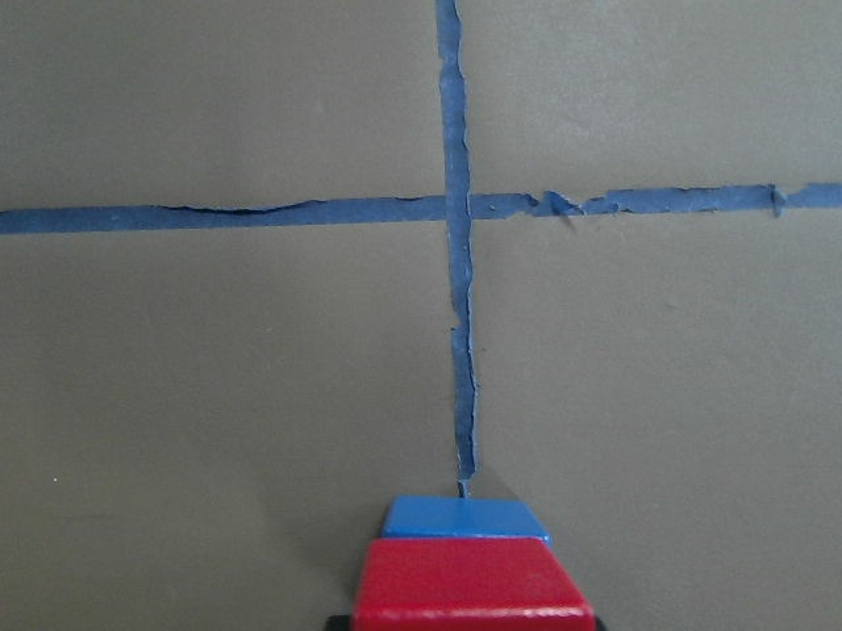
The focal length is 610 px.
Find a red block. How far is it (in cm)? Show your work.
Position in the image: (422, 584)
Endpoints: (359, 584), (574, 584)
Apparent size = 574 - 359 = 215 px
Real size ≈ 5.0 cm
Depth = focal length × real size / apparent size = 610 × 5.0 / 215 = 14.2 cm
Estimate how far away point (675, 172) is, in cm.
24.3
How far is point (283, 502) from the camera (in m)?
0.23
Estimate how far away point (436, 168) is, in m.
0.24
